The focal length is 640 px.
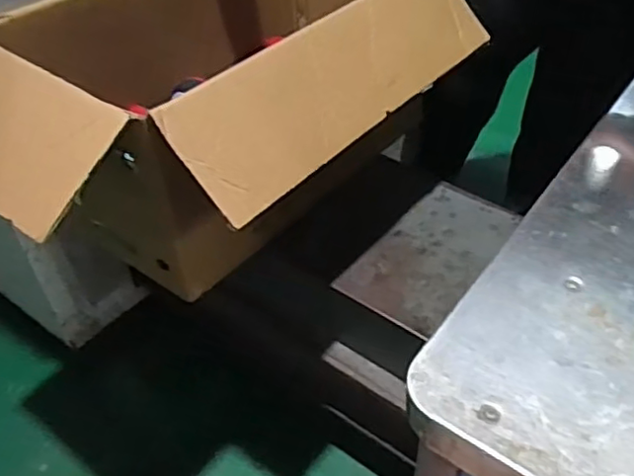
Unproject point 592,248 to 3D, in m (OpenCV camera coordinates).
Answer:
(0.277, 0.010, 0.625)

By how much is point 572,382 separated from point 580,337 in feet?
0.165

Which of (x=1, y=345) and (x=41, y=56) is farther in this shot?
(x=1, y=345)

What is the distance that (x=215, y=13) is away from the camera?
1234 mm

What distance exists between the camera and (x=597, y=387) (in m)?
0.510

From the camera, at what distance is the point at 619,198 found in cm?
68.3

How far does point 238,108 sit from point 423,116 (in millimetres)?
728

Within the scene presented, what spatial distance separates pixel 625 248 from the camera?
0.622 meters

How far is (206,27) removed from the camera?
1222 mm

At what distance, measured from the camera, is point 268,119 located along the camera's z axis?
32.13 inches

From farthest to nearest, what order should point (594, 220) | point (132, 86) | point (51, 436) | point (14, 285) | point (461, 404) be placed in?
point (14, 285)
point (51, 436)
point (132, 86)
point (594, 220)
point (461, 404)

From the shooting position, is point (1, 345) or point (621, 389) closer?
point (621, 389)

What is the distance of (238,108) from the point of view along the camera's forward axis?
801 millimetres

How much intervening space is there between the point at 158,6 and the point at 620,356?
923 mm

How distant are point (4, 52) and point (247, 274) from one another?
27.37 inches

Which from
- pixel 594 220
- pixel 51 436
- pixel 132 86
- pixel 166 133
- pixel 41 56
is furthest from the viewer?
pixel 51 436

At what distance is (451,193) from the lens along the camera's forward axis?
1.142 m

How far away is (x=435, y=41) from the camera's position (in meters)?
1.010

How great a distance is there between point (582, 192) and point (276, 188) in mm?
361

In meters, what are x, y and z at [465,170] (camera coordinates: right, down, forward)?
(0.373, -0.170, 1.573)

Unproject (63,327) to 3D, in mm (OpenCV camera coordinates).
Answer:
(-485, 172, 1280)

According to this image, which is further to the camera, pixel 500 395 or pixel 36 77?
pixel 36 77

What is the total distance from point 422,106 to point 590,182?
750 mm
